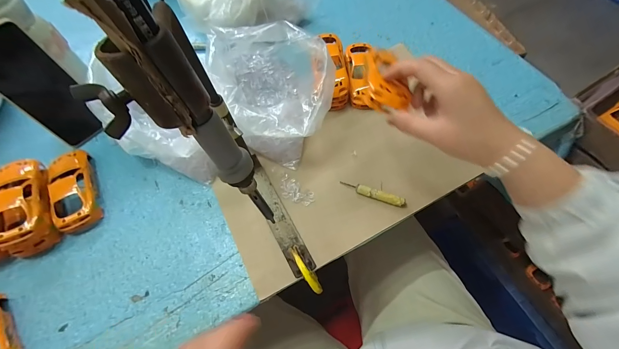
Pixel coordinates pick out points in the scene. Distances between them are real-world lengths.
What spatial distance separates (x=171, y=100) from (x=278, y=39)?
33.5cm

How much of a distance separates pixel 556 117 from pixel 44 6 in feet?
3.633

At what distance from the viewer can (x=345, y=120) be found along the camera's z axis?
440 mm

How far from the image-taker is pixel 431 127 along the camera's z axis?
0.274 meters

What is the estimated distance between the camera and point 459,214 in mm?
724

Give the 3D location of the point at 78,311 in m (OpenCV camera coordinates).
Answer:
(-0.274, 0.162, 0.329)

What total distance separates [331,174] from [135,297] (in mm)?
291

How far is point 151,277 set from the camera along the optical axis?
13.62 inches

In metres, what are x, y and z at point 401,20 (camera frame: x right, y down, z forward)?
(0.182, -0.306, 0.553)

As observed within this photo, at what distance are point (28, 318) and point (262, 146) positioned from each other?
343 millimetres

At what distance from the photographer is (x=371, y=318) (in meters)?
0.473

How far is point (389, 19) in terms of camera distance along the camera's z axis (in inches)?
21.85

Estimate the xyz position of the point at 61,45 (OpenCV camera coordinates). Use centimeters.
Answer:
(-38.4, -20.0, 43.1)

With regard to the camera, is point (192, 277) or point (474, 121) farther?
point (192, 277)

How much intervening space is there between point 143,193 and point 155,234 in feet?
0.234

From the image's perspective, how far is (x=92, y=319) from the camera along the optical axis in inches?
12.80

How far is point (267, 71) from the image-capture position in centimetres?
48.2

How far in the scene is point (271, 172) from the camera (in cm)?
40.6

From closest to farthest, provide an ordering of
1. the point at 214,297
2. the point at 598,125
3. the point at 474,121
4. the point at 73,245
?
1. the point at 474,121
2. the point at 214,297
3. the point at 73,245
4. the point at 598,125

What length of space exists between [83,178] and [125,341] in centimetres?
22.8

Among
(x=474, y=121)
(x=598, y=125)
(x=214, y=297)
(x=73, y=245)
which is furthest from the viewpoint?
(x=598, y=125)

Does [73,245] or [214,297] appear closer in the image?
[214,297]

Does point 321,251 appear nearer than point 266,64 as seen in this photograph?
Yes
